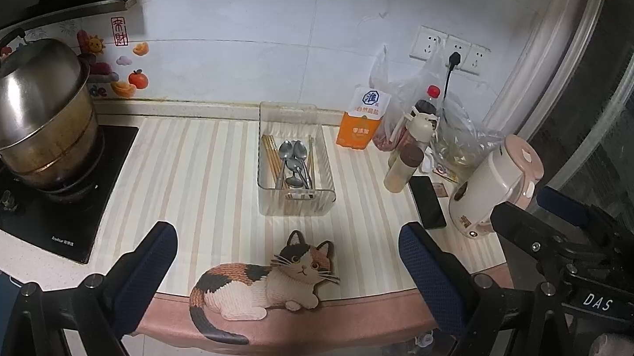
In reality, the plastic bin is 16.8 cm wide.
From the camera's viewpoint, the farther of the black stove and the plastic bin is the plastic bin.
